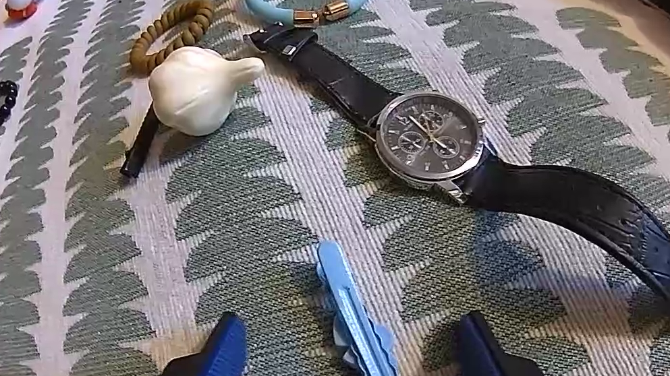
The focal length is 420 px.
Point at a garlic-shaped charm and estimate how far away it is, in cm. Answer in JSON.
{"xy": [194, 87], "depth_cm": 13.0}
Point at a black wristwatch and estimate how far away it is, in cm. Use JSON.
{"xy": [430, 141], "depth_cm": 13.9}
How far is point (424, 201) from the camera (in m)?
0.137
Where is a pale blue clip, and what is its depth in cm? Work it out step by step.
Position in the image: (366, 342)
Opposite edges: (336, 344), (385, 325)
Apparent size = √((385 - 336)² + (344 - 325)²) = 53 px
Actual size ≈ 1.5 cm
Distance = focal length × actual size / apparent size = 420 × 1.5 / 53 = 11.9 cm
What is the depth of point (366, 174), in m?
0.142
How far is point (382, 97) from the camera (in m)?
0.152
